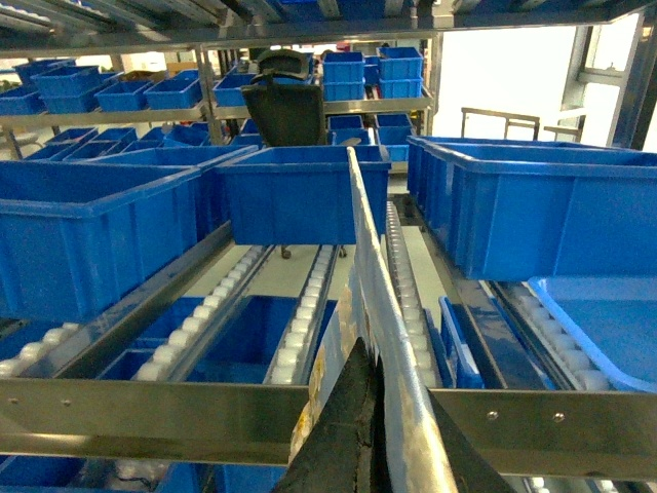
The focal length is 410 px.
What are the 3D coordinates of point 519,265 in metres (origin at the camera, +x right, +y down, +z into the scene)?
(0.254, 0.014, 0.573)

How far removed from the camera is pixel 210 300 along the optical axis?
62.9 cm

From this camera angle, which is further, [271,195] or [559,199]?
[271,195]

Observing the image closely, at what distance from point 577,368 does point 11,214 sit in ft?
2.178

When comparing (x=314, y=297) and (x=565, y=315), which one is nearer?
(x=565, y=315)

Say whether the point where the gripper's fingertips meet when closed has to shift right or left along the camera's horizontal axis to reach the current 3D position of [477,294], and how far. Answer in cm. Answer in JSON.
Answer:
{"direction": "right", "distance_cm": 18.5}

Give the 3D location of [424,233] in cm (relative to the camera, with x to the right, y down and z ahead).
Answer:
(18.7, -4.6, 88.4)

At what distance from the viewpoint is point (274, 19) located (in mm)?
1003

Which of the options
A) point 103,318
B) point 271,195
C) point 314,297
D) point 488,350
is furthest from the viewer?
point 271,195

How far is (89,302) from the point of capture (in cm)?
53.0

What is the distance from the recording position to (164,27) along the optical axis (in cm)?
101.3

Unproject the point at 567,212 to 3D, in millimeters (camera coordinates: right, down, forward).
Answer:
(303, -57, 542)

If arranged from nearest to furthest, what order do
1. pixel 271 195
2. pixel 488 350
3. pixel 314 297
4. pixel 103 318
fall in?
1. pixel 488 350
2. pixel 103 318
3. pixel 314 297
4. pixel 271 195

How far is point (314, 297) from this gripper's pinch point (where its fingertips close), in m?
0.540

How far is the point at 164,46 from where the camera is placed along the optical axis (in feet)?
3.673

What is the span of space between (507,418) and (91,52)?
1.341 m

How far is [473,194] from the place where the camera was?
0.569 metres

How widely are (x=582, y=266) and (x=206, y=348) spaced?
0.530 meters

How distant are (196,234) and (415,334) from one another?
0.466 m

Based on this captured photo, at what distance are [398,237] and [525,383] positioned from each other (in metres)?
0.531

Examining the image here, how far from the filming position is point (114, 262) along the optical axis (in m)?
0.546

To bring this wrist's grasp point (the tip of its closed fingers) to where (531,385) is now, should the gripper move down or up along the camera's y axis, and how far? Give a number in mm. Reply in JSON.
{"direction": "down", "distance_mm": 98}

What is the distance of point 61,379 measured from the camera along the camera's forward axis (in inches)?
15.87

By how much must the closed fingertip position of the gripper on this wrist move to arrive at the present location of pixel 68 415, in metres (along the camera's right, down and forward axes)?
(-0.275, 0.136, 0.306)

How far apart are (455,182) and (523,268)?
0.556ft

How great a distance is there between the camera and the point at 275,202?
32.35 inches
